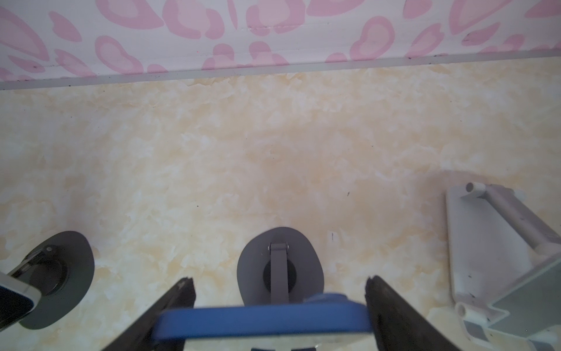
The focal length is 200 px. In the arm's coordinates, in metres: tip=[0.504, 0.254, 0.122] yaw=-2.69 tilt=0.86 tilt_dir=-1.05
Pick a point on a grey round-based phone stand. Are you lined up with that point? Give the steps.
Grey round-based phone stand: at (279, 267)
Spot straight below the gripper: (276, 288)
Offset right in the image ~ -0.005 m
Offset up in the image ~ 0.007 m
Image right, in the arm's axes = (cos(yaw), sin(yaw)) = (cos(-2.69), sin(-2.69)) = (-0.900, -0.436)
Image up, in the arm's axes = (-sin(yaw), cos(yaw)) = (0.436, -0.900)
Move = offset right * image right + offset up * image up = -0.005 * (-0.900, -0.436) + 0.007 * (0.436, -0.900) = (0.008, -0.004) m
New position = tip + move = (0.504, 0.254) + (0.008, -0.004) = (0.512, 0.250) m
Distance to move = sqrt(0.008**2 + (-0.004)**2) = 0.009 m
Lined up (within 0.02 m)? 0.009 < 0.02, so yes
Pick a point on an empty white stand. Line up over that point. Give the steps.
Empty white stand: at (500, 243)
Spot straight below the gripper: (276, 288)
Offset right in the image ~ 0.201 m
Offset up in the image ~ 0.023 m
Image right, in the arm's axes = (cos(yaw), sin(yaw)) = (cos(-2.69), sin(-2.69)) = (-0.900, -0.436)
Image up, in the arm's axes = (-sin(yaw), cos(yaw)) = (0.436, -0.900)
Move = offset right * image right + offset up * image up = 0.201 * (-0.900, -0.436) + 0.023 * (0.436, -0.900) = (-0.171, -0.108) m
New position = tip + move = (0.504, 0.254) + (-0.171, -0.108) = (0.333, 0.146) m
Distance to move = sqrt((-0.171)**2 + (-0.108)**2) = 0.202 m
Lined up already (within 0.02 m)? 0.202 >= 0.02, so no
